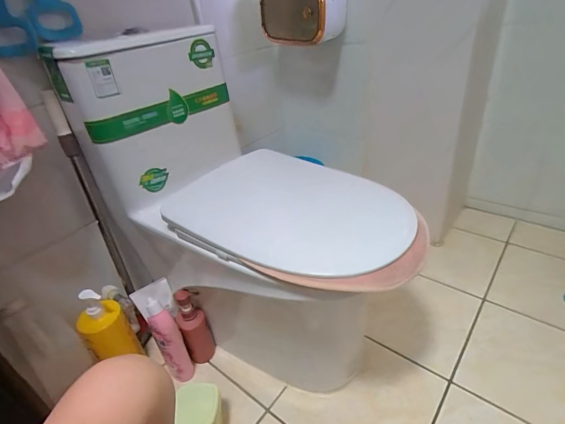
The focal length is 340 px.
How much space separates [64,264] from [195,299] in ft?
1.179

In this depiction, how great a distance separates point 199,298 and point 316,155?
0.959m

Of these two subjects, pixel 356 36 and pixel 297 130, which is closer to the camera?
pixel 356 36

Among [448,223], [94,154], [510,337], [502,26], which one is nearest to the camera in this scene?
[94,154]

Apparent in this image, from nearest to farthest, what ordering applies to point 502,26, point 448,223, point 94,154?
point 94,154, point 502,26, point 448,223

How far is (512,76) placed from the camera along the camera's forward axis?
1.146m

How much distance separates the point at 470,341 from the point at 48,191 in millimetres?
1139

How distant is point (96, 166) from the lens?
2.542 ft

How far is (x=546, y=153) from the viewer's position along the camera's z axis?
1232mm

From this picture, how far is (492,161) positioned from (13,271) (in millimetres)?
1593

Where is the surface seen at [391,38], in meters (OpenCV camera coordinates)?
(0.332, -0.529, 1.025)

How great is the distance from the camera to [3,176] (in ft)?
2.038

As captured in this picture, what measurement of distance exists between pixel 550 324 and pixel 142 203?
3.638 ft

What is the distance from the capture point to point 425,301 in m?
1.014

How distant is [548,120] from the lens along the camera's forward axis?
1.187 metres

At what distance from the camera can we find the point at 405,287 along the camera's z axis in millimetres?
1052

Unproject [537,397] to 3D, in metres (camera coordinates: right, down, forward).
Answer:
(0.570, 0.414, 0.752)

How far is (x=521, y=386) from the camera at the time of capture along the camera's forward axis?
776 millimetres

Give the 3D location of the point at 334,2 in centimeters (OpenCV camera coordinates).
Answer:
(14.9, -59.5, 95.8)

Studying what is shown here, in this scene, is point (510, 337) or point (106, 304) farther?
point (510, 337)

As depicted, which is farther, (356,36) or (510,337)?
(356,36)

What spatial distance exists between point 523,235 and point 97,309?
4.568 ft

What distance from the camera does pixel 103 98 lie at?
2.162 ft
